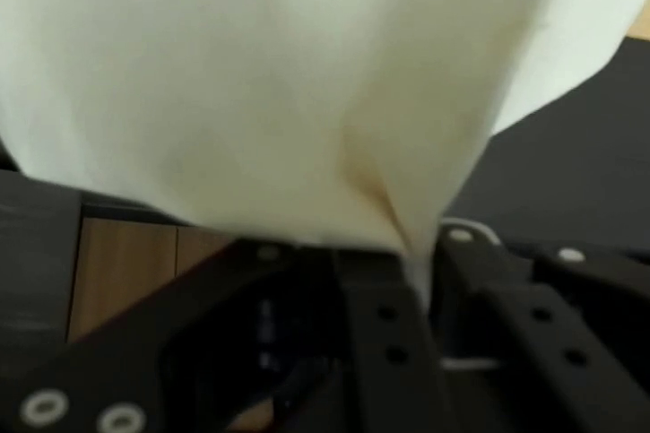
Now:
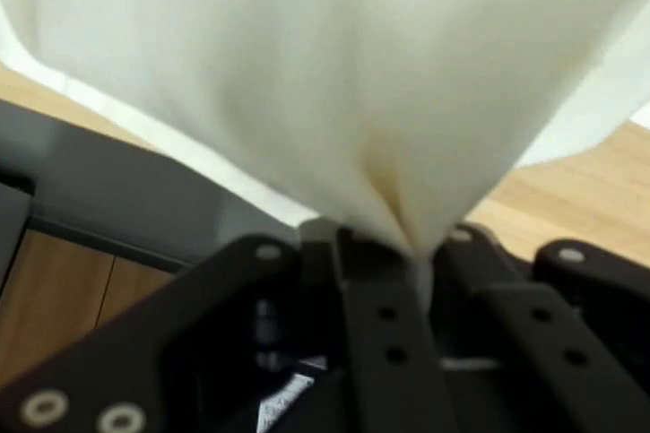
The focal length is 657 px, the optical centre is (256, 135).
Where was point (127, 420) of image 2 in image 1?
on the gripper
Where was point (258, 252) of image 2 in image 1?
on the gripper
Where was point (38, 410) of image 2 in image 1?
on the gripper
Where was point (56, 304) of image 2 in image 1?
[128, 289]
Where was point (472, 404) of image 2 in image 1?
on the gripper
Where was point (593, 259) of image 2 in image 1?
on the gripper
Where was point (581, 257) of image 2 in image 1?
on the gripper
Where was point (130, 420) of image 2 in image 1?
on the gripper
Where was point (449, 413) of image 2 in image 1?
on the gripper
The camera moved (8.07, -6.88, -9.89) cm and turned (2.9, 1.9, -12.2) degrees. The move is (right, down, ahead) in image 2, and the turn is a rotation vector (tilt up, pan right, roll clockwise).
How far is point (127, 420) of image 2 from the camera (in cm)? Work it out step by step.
Match in image 1: it moves with the camera, so can't triangulate
Depth ≈ 8.5 cm
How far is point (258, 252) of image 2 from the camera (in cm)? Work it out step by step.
Match in image 1: it moves with the camera, so can't triangulate
Depth ≈ 11.8 cm
